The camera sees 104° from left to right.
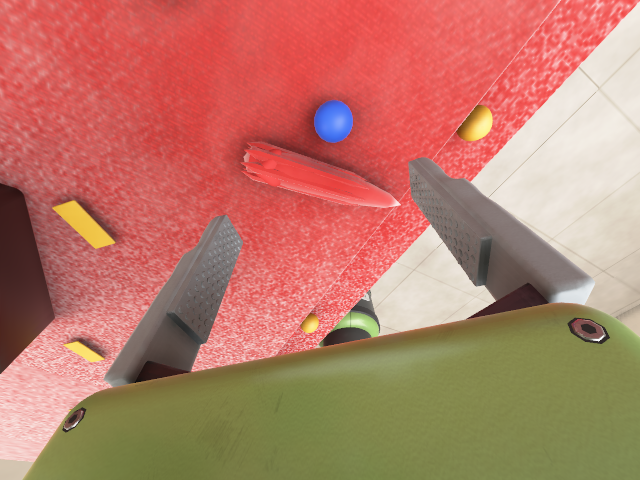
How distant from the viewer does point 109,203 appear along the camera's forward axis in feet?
0.691

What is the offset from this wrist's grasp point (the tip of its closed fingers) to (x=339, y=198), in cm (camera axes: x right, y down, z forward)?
(1.6, -1.2, 4.5)

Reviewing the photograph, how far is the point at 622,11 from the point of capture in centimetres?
19.3

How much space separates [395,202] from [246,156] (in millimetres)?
118

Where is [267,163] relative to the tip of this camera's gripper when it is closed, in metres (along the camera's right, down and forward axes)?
(-0.034, -0.032, 0.025)

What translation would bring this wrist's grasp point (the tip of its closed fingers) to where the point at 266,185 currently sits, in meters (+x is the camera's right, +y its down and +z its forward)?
(-0.043, -0.025, 0.060)

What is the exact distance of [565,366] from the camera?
3.5 cm

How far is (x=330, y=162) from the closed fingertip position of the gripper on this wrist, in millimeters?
66

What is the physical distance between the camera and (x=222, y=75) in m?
0.160

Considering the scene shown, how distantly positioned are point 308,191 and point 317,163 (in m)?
0.021

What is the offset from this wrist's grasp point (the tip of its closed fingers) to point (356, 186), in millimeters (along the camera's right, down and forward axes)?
(28, -20, 41)

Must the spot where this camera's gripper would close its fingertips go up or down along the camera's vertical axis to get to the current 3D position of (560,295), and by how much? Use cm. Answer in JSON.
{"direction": "down", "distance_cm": 3.2}

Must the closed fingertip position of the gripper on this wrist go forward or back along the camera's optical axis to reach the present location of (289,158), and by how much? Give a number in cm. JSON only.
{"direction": "forward", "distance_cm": 2.9}

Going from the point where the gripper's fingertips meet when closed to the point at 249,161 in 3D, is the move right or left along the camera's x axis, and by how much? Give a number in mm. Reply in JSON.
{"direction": "left", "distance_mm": 47}

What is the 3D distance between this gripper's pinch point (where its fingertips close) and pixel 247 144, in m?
0.084

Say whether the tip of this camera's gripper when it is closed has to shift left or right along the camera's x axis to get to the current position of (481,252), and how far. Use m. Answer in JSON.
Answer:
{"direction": "right", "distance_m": 0.051}

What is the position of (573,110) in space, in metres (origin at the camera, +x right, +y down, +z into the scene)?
(0.862, -0.440, 0.854)

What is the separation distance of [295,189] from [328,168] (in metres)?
0.029

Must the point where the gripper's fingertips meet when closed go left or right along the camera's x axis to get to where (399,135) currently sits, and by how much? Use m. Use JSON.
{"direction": "right", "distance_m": 0.060}

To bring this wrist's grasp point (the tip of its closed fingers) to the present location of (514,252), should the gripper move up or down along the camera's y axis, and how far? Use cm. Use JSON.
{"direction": "down", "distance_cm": 2.3}
